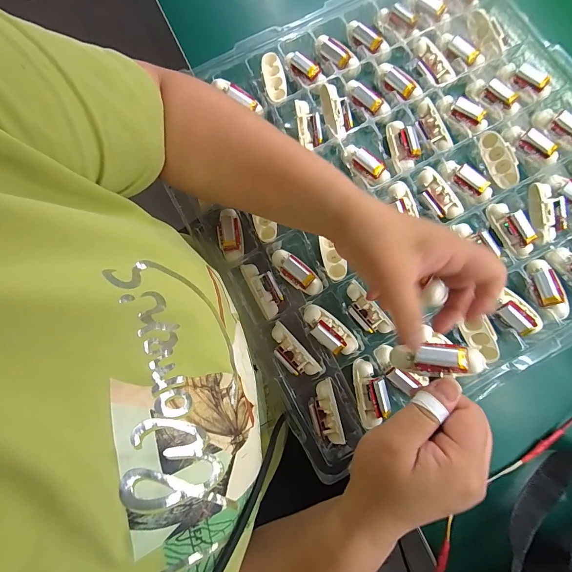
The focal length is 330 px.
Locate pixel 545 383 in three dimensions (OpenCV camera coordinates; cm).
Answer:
(32.2, 12.1, 40.7)

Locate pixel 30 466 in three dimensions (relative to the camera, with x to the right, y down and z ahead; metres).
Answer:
(-0.109, 0.077, 0.140)

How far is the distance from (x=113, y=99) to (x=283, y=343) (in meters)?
0.241

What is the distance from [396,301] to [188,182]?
0.673 ft

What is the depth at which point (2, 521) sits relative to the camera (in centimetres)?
13.9

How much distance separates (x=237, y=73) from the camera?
0.400 meters

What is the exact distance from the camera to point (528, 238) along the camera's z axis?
0.336 metres

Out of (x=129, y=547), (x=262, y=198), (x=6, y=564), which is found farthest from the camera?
(x=262, y=198)

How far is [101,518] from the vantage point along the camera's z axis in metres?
0.169

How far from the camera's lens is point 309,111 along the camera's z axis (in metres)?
0.375

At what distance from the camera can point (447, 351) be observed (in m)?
0.236

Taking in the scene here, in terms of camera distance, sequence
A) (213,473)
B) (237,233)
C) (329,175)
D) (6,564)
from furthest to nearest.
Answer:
(237,233) > (329,175) > (213,473) > (6,564)

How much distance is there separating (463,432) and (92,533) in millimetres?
218

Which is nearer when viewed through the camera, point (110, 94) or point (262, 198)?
point (110, 94)

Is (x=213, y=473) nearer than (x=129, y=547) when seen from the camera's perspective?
No

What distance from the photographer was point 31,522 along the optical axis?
0.147 m

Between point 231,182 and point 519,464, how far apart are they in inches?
15.13

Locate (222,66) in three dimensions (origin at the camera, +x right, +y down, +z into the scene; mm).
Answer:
(-75, -258, 386)

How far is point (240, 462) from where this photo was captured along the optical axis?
8.92 inches

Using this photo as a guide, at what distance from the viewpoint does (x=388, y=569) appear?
1.085m

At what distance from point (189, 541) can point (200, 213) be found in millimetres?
286

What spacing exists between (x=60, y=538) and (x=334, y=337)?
240mm

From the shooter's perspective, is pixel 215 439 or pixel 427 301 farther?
pixel 427 301
